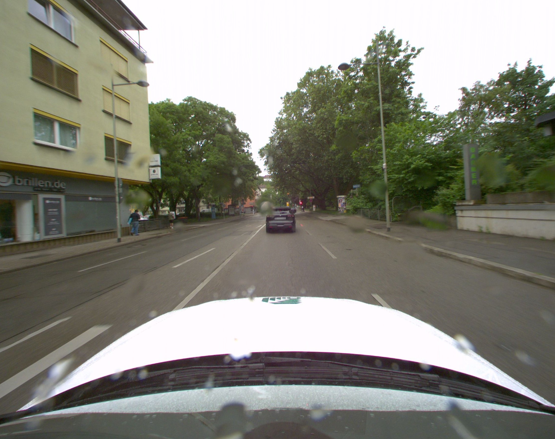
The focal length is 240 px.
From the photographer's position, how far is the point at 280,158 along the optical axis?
140ft

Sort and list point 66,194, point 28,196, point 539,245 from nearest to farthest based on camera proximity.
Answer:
point 539,245 → point 28,196 → point 66,194

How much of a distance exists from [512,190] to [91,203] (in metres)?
21.9

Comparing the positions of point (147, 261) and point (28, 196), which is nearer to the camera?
point (147, 261)

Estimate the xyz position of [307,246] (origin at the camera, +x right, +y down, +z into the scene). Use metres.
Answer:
(1.14, 1.02, 9.30)

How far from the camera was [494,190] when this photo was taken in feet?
31.1

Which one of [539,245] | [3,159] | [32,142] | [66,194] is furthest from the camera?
[66,194]

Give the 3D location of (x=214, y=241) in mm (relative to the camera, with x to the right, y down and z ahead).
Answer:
(-2991, 1029, 11483)

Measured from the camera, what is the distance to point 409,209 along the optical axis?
51.0ft

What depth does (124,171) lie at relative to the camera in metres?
15.5

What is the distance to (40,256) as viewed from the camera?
10.0 metres

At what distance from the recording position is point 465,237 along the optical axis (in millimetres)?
9015

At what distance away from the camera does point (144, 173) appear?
57.0 ft

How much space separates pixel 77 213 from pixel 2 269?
20.7 ft

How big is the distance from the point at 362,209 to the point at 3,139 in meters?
23.9

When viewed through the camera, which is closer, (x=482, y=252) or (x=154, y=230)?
(x=482, y=252)

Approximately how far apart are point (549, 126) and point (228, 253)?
1214 cm

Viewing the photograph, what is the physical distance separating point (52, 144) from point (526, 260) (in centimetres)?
1820

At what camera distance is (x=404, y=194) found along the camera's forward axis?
16.4 metres

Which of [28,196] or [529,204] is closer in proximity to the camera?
[529,204]

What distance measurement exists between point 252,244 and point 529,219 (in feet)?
32.7

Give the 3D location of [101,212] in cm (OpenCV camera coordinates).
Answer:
(-1102, -48, 1495)

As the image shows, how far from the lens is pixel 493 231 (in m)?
9.48
